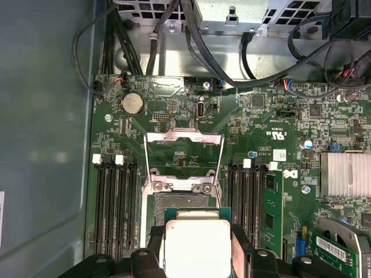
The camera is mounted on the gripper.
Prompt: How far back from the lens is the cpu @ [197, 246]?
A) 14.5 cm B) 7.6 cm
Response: A

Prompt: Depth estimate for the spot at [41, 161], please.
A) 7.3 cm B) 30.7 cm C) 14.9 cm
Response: C

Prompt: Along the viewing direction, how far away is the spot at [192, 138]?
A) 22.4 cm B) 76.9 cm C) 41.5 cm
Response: A

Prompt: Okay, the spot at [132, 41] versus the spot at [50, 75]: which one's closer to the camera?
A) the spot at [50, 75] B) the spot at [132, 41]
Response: A

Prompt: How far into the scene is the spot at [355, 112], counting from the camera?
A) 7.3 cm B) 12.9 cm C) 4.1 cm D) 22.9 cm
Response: D

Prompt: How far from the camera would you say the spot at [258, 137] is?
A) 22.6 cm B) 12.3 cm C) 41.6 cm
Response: A

